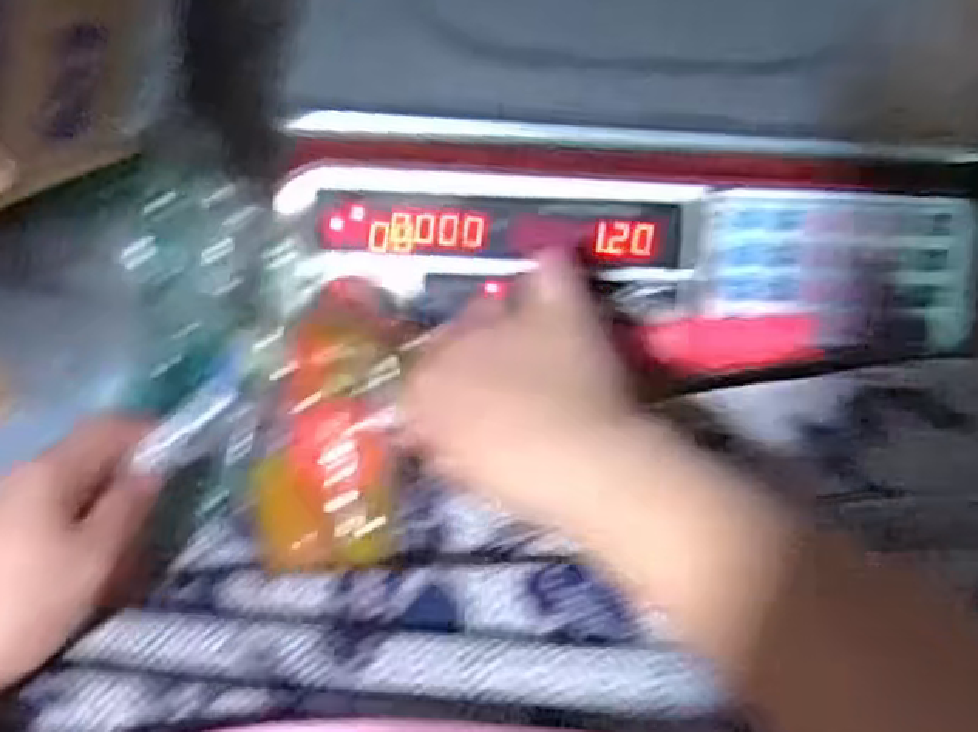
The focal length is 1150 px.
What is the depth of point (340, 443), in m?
0.479
